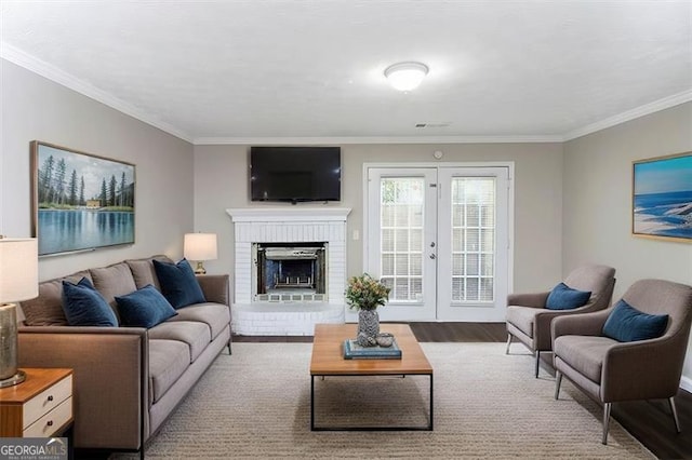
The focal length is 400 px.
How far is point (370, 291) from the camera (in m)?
3.033
